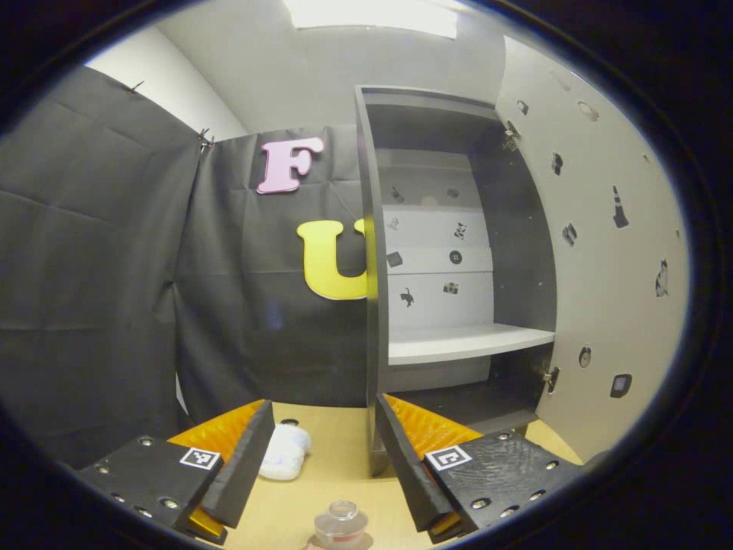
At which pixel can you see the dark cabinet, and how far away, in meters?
(447, 347), 0.412 meters

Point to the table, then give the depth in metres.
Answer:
(334, 459), 0.436 metres

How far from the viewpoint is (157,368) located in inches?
22.23

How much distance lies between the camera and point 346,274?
0.832 meters

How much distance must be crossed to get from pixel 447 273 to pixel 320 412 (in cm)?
66.4

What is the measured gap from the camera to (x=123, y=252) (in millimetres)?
507

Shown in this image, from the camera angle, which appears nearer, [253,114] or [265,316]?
[265,316]

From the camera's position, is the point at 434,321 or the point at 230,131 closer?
the point at 434,321

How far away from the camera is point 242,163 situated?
0.913m

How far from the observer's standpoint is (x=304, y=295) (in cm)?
80.1

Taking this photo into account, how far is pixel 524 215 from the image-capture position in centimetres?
48.5

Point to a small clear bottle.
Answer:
(341, 524)

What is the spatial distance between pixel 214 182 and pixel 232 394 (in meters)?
1.053

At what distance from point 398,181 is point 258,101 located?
235.7 centimetres

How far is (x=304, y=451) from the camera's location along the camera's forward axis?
1.280ft

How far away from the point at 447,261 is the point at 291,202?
2.069 feet

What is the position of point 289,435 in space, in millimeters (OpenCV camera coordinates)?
(-150, 401, 409)

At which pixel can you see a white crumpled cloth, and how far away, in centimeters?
(285, 452), 35.2 centimeters

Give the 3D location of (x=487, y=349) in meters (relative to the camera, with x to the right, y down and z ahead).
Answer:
(0.221, 0.146, 0.381)

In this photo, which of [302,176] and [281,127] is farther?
[281,127]

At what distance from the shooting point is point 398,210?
701 mm
